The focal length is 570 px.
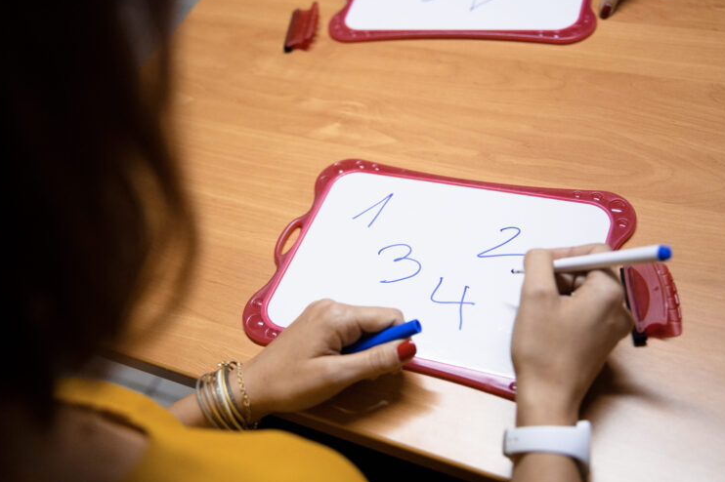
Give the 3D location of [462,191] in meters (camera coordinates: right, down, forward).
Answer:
(0.11, -0.05, 0.63)

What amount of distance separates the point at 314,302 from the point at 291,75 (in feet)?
1.35

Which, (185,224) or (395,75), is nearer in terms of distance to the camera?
(185,224)

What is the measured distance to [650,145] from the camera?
0.63 metres

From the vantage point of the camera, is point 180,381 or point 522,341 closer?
point 522,341

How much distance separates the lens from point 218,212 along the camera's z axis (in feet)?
2.23

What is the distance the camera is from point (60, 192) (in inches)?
10.1

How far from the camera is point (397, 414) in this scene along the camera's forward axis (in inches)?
19.4

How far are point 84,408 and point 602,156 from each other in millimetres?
560

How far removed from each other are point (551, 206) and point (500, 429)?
25 cm

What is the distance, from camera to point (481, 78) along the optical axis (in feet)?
2.43

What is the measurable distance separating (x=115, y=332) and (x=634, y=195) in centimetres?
51

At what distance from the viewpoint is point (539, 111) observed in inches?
27.1

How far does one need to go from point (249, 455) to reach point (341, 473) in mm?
72

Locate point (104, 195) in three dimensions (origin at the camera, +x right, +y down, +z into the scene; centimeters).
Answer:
(-13, -2, 28)

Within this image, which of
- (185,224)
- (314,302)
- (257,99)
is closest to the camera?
(185,224)

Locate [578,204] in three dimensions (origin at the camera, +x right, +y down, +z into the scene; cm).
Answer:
(23, -4, 59)

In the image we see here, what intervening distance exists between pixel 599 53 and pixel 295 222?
454mm

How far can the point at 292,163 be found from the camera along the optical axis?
2.33 ft

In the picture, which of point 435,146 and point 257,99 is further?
point 257,99

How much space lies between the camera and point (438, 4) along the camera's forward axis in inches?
33.2

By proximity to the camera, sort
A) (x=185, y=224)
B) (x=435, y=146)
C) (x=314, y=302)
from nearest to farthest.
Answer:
(x=185, y=224)
(x=314, y=302)
(x=435, y=146)

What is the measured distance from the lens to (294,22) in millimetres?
874
